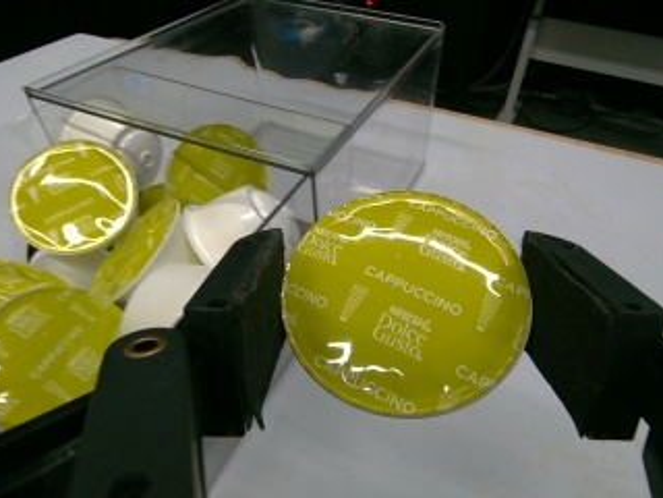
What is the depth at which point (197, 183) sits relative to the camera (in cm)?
21.7

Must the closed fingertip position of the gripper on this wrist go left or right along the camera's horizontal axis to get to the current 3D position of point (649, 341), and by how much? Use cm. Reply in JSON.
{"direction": "right", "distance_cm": 3.2}

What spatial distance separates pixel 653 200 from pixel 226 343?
384mm

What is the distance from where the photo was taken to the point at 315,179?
0.572 feet

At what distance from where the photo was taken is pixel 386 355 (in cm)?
8.9

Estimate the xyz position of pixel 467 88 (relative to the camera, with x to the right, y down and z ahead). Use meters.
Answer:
(0.470, -0.555, 1.522)

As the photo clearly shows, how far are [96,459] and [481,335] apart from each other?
0.219ft

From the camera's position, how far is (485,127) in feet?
1.357

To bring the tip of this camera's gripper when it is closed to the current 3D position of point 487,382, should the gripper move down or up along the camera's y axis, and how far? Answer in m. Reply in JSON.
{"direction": "down", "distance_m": 0.020}

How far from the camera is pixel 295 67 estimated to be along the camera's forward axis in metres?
0.362

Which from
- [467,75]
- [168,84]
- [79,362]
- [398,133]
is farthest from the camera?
[467,75]

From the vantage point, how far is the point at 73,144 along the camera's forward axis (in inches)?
8.19

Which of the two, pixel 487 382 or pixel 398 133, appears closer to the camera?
pixel 487 382

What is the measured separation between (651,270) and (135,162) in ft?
1.056

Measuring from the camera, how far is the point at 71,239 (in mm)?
191

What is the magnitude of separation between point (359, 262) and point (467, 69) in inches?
60.65

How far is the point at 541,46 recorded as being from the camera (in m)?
1.382

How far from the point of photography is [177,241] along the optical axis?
180 mm

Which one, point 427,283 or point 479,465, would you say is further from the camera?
point 479,465

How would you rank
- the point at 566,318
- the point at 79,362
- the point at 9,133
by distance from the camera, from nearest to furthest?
the point at 566,318 < the point at 79,362 < the point at 9,133

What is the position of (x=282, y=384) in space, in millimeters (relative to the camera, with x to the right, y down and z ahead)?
(-24, 69, 231)

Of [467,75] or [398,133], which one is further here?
[467,75]

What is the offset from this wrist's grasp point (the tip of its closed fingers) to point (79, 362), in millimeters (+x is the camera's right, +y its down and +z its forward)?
(-99, 30, 41)

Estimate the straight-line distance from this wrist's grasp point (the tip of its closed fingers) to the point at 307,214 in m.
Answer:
0.084

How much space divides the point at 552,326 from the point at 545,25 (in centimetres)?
175.1

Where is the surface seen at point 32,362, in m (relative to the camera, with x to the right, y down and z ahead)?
(-0.090, 0.034, 0.143)
